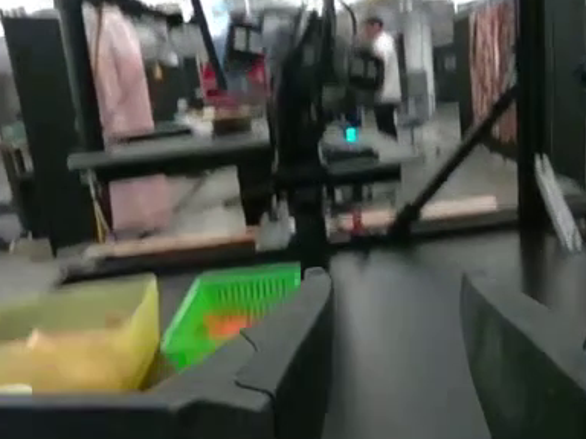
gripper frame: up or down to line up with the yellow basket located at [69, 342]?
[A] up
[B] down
[B]
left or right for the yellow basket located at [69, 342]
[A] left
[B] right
[A]
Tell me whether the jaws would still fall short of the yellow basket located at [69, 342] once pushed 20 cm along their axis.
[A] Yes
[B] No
[A]
